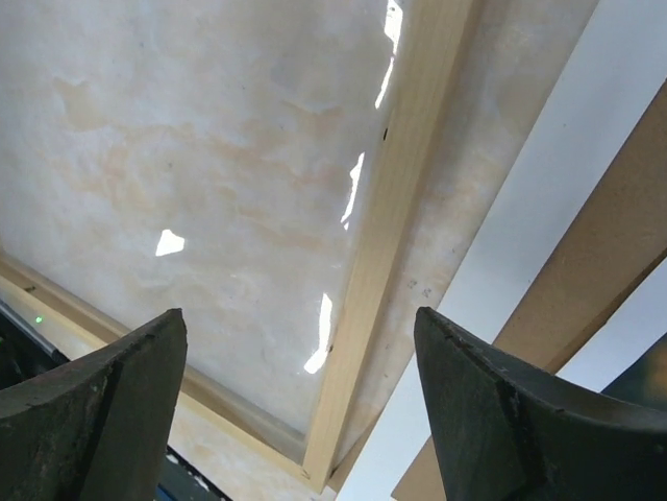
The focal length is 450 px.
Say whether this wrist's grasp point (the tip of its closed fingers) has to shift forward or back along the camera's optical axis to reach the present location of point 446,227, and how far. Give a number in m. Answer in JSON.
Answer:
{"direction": "forward", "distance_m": 0.026}

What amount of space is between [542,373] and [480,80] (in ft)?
0.317

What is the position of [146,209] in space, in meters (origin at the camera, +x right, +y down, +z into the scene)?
(-0.107, -0.023, 0.251)

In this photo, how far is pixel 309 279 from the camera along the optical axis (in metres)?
0.217

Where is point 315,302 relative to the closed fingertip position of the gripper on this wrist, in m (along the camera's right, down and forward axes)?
(0.002, 0.004, 0.073)

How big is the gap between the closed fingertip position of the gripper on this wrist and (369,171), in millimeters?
66

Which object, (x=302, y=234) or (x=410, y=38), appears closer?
(x=410, y=38)

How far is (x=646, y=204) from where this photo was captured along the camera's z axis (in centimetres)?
14.1

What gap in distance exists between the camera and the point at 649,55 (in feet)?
0.414

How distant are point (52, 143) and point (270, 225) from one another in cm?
16.0

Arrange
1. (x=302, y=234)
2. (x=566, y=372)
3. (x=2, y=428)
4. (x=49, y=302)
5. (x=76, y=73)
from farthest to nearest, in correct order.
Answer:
(x=49, y=302)
(x=76, y=73)
(x=302, y=234)
(x=566, y=372)
(x=2, y=428)

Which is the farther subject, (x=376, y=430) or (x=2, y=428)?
(x=376, y=430)

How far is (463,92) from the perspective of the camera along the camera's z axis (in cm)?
15.2

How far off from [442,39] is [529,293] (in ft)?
0.310

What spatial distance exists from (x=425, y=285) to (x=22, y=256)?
324 millimetres

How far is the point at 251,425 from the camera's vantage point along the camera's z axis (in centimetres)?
28.2

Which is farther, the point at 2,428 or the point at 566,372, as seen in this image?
the point at 566,372

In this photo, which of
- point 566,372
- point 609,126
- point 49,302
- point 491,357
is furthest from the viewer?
point 49,302

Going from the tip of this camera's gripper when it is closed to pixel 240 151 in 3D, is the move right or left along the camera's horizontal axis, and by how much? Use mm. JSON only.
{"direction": "left", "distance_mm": 32}

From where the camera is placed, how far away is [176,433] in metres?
0.344

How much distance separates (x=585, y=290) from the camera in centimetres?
16.0

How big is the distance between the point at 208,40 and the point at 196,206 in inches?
3.21

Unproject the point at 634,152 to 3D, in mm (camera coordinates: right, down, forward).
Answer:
(89, -29, 137)

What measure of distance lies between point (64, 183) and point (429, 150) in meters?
0.238

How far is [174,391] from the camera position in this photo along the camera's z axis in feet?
0.420

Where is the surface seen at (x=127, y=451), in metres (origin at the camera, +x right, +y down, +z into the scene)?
(-0.045, 0.044, 0.095)

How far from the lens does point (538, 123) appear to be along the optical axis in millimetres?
145
